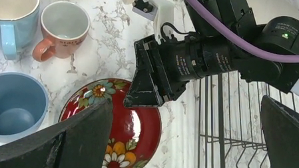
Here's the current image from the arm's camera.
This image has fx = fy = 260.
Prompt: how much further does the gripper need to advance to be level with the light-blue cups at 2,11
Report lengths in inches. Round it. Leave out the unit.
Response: 9

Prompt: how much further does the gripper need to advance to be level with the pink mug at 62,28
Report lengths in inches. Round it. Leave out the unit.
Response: 10

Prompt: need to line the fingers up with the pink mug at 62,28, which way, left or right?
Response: left

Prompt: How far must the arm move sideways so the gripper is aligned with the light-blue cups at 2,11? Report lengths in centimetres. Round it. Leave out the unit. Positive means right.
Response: -27

